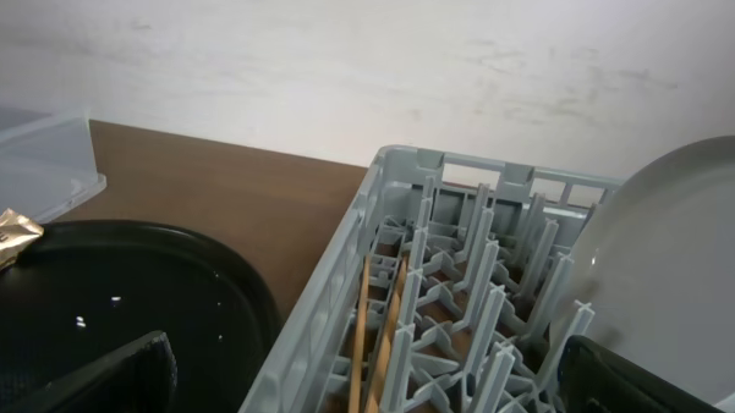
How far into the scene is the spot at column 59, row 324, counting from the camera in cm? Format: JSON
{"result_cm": 30.6}
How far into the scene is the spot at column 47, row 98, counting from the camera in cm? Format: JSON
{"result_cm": 72.4}
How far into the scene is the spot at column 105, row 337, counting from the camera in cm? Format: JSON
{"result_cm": 30.0}
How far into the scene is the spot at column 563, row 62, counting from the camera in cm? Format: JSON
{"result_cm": 53.0}
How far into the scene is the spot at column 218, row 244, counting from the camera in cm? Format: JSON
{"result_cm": 38.8}
